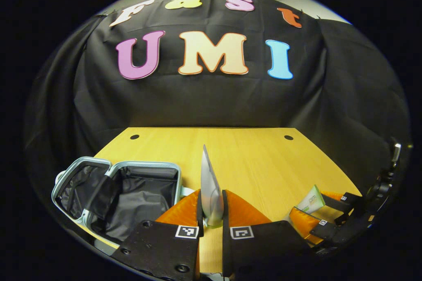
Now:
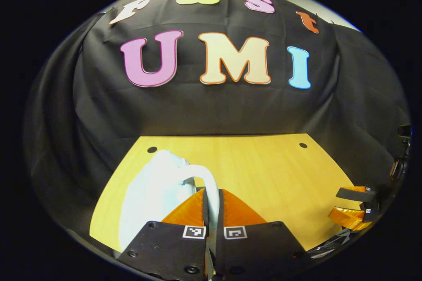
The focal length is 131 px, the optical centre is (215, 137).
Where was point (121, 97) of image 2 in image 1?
[114, 89]
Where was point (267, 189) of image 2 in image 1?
[235, 178]
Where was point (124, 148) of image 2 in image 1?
[114, 138]
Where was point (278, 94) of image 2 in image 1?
[257, 84]
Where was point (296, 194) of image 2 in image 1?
[273, 187]
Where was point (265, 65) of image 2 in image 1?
[242, 57]
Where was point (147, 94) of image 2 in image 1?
[134, 86]
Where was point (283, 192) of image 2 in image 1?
[256, 183]
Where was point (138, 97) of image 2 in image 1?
[126, 88]
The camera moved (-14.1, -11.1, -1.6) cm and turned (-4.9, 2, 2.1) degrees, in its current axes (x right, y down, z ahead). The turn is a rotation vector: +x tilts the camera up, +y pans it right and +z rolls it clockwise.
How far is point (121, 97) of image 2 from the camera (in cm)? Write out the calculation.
Same point in image 1: (114, 89)
Lens distortion: too large to triangulate
Depth ~ 51.9 cm
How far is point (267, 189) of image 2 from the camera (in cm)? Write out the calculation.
Same point in image 1: (235, 178)
Lens distortion: too large to triangulate
Depth ~ 43.7 cm
